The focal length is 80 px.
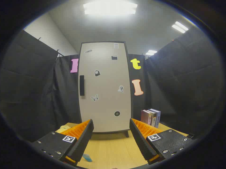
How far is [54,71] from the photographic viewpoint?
1172 mm

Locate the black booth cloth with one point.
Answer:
(34, 93)

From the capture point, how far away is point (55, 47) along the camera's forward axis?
4.295 feet

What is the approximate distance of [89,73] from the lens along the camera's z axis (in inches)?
19.50

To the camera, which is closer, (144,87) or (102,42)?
(102,42)

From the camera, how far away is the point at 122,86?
504mm

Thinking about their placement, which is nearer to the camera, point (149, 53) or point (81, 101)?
point (81, 101)

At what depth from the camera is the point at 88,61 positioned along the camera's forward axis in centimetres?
50.7

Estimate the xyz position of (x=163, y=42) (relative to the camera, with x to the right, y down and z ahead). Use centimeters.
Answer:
(191.6, -191.3, 202.9)

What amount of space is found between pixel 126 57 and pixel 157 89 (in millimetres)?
854

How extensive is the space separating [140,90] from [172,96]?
69.8 cm

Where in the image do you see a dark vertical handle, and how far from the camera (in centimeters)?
(81, 85), 46.9 centimeters

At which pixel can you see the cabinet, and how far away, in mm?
(105, 89), 490 mm

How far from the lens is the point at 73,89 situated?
120.6 cm

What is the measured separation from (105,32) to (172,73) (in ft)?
7.52

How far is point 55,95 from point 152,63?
71.18 inches

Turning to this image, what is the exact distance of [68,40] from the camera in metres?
1.93

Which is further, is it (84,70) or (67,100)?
(67,100)

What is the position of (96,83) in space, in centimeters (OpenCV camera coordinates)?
(-11.0, -0.5, 48.9)

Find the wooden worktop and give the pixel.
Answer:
[112, 148]

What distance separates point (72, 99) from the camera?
1.14m
